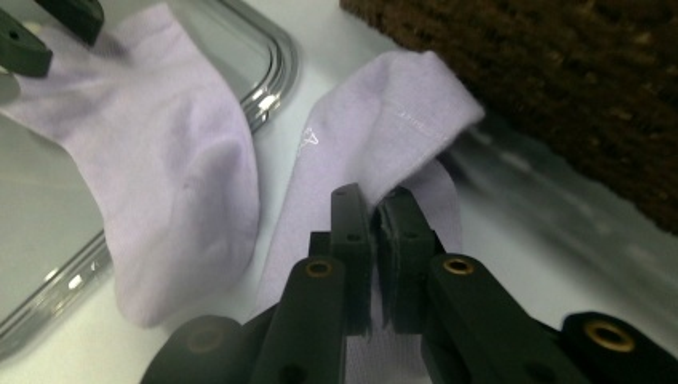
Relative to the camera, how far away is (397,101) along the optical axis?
9.6 centimetres

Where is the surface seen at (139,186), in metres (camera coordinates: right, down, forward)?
(-0.084, -0.002, 0.146)

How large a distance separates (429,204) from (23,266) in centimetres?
18.0

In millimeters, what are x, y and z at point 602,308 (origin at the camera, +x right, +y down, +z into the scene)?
(88, 39, 115)

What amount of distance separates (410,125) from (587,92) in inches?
2.30

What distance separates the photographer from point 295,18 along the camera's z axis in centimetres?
17.9

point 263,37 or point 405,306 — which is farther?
point 263,37

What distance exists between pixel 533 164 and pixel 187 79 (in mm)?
162

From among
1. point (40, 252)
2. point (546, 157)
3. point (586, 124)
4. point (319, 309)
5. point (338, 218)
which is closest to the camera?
point (319, 309)

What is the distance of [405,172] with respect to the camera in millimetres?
91

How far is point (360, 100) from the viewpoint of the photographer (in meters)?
0.104

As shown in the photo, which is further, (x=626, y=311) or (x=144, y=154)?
(x=144, y=154)

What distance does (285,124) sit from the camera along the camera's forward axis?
0.519ft

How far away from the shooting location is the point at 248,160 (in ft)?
0.494

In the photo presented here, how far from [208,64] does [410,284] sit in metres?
0.155

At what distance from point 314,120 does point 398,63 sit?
3.3cm

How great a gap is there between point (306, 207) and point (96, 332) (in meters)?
0.108

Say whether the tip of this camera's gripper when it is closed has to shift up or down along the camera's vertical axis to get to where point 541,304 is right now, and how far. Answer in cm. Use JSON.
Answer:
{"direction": "down", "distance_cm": 3.2}

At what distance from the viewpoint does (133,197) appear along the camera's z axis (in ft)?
0.472

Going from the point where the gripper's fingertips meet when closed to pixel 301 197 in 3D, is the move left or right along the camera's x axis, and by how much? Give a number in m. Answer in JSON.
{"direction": "left", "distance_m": 0.020}

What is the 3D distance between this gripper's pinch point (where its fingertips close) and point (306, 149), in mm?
28

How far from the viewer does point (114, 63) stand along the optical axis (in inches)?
7.40

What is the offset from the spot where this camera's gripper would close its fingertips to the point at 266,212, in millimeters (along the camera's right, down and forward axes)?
(-39, 2, 33)

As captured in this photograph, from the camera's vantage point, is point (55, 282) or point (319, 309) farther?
point (55, 282)

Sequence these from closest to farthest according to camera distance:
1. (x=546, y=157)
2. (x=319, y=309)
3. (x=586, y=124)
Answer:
1. (x=319, y=309)
2. (x=586, y=124)
3. (x=546, y=157)

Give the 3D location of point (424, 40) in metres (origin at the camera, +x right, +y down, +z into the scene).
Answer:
(0.036, -0.062, 0.143)

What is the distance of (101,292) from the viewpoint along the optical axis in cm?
14.4
